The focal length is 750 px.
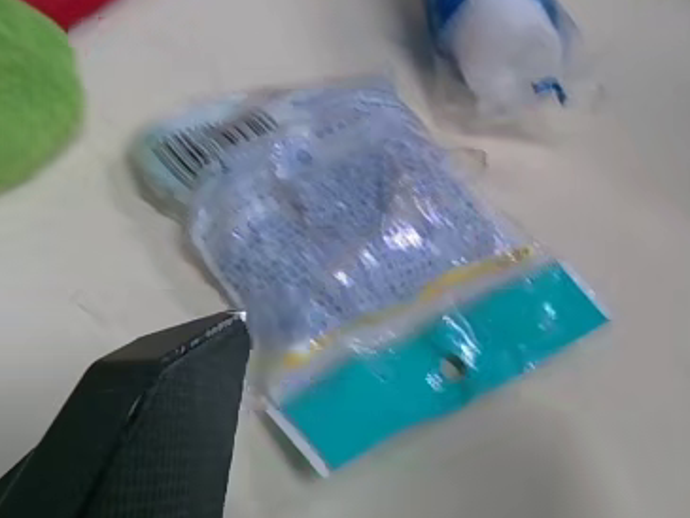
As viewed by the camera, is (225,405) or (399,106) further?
(399,106)

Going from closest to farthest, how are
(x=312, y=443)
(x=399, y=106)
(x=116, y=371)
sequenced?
(x=116, y=371), (x=312, y=443), (x=399, y=106)

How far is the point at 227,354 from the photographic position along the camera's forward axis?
9.8 cm

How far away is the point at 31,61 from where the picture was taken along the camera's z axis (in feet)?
0.588

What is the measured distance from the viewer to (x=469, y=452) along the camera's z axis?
146 mm

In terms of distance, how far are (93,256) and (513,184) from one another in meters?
0.106

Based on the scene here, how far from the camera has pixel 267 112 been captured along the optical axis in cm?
18.0

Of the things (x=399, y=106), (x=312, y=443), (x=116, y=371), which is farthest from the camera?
(x=399, y=106)

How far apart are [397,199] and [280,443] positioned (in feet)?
0.197

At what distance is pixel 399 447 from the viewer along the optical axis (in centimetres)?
14.5

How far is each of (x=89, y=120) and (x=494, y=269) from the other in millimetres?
105

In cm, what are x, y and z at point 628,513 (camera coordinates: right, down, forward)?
(5.5, 5.0, 13.8)

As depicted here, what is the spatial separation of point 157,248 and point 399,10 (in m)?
0.123

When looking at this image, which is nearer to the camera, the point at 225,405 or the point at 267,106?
the point at 225,405

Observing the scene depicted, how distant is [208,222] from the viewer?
163 mm

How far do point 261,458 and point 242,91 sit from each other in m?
0.106

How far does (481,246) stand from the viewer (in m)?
0.168

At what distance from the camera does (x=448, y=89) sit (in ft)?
0.725

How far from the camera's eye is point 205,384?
8.9cm

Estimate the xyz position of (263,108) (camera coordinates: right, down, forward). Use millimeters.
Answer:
(-19, -36, 181)

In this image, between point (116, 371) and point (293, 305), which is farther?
point (293, 305)

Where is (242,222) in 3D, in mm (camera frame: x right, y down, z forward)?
(-21, -8, 161)
